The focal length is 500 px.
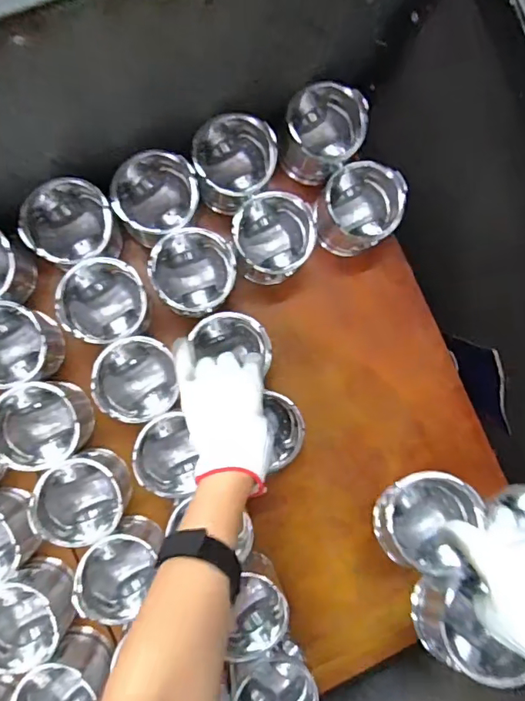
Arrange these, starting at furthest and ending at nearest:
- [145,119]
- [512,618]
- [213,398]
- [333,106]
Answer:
1. [333,106]
2. [145,119]
3. [213,398]
4. [512,618]

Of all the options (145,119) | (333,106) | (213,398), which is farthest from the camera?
(333,106)

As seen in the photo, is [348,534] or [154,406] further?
[348,534]

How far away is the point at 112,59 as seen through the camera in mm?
418

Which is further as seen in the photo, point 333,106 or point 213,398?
point 333,106

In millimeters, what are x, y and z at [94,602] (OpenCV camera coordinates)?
(-181, 271, 537)

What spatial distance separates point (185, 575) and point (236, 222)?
35.5 centimetres

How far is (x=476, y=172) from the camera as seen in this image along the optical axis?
0.626 meters

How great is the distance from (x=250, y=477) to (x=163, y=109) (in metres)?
0.393

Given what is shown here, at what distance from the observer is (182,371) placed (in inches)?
19.67

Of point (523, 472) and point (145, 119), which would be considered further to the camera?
point (523, 472)

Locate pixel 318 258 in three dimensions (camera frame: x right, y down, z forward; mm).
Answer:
(71, -118, 640)

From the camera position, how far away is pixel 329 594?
616 mm

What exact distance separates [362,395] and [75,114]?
17.56 inches

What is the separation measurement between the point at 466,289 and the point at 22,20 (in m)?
0.581

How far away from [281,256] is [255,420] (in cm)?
19.9

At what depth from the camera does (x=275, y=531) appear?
62.8cm

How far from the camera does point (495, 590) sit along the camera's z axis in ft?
1.351

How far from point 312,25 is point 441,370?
41.0 cm

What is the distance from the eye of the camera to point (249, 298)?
2.082 feet

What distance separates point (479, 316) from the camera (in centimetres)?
67.8

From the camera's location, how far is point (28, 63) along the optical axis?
0.365 m

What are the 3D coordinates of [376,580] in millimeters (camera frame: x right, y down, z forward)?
(142, 284, 619)
